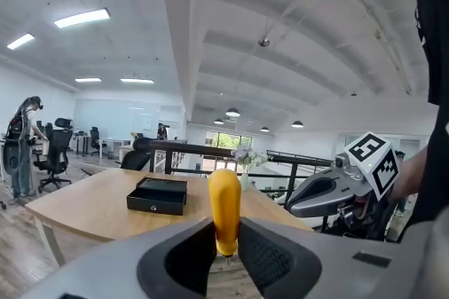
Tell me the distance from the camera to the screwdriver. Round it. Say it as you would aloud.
four inches
